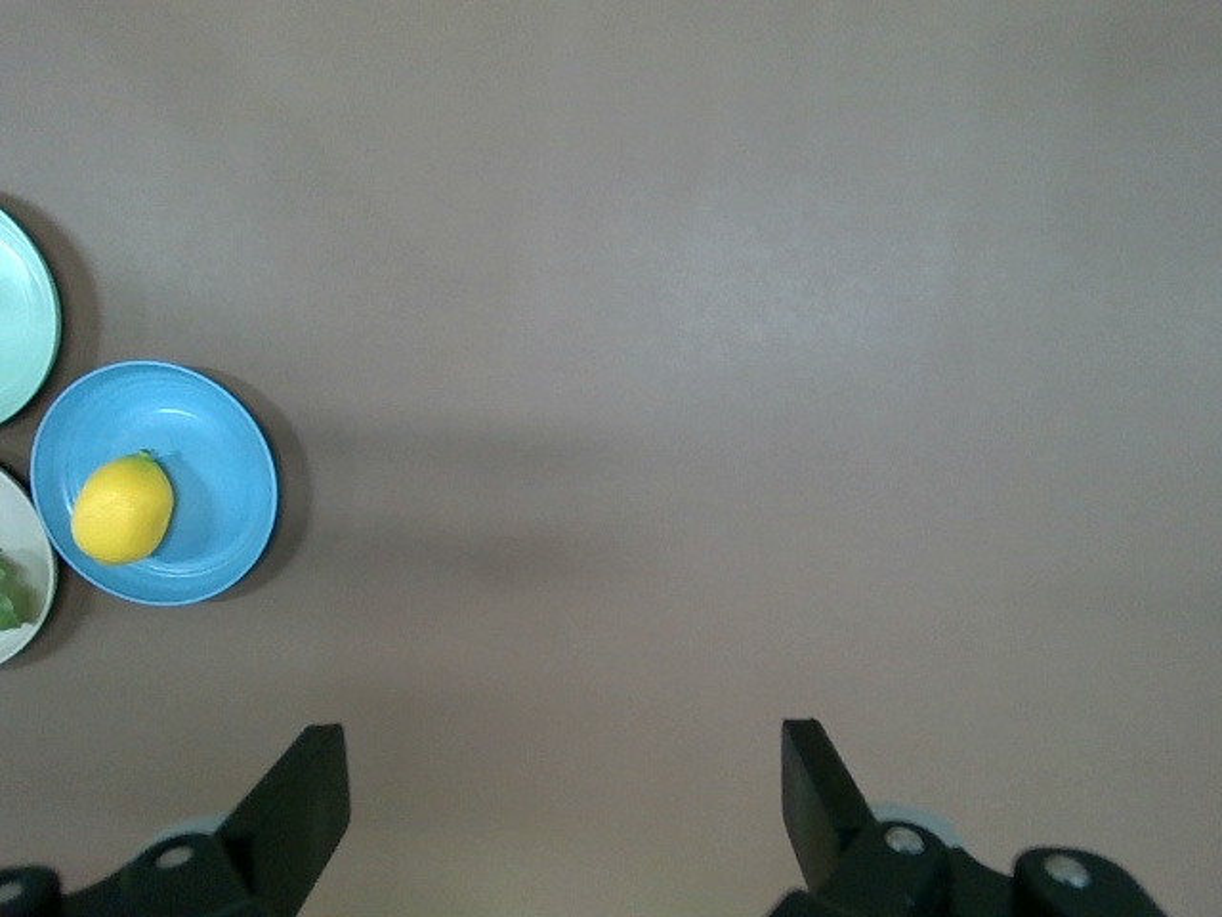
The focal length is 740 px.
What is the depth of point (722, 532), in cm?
59.6
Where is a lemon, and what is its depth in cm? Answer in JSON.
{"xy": [125, 505], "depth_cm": 54.5}
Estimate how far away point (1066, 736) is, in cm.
61.2
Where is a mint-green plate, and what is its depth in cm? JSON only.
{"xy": [27, 287], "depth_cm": 56.5}
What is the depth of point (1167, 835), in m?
0.62
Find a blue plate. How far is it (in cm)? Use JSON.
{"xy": [125, 409], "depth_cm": 58.7}
